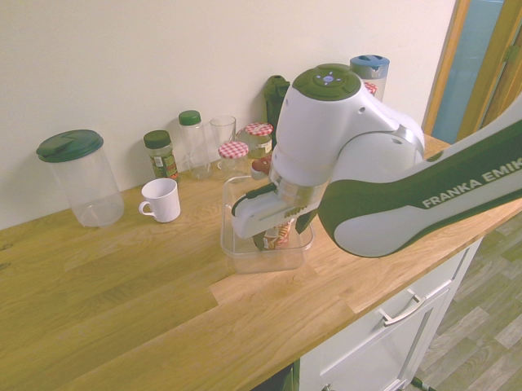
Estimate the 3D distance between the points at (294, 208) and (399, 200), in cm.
23.2
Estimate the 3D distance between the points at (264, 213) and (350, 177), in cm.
17.7
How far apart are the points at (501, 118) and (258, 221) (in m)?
0.313
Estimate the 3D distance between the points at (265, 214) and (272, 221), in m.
0.029
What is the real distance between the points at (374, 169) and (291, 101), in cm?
11.3
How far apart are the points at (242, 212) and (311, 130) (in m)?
0.162
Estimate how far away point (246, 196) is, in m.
0.428
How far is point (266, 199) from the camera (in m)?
0.450
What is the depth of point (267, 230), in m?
0.526
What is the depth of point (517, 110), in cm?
21.9
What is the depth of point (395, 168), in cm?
30.6
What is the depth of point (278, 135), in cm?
38.4
